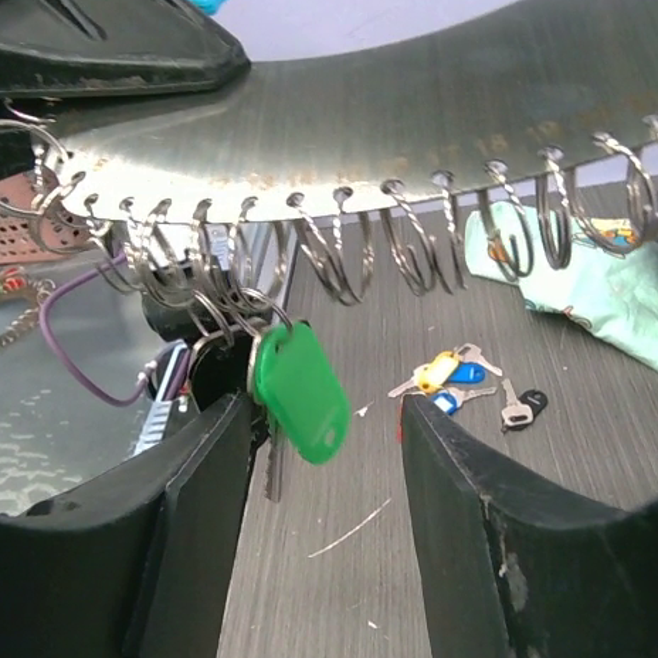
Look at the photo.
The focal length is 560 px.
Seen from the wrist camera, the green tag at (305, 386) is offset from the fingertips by 0.5 centimetres to the left.
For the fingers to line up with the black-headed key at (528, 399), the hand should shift 17.4 centimetres to the right.
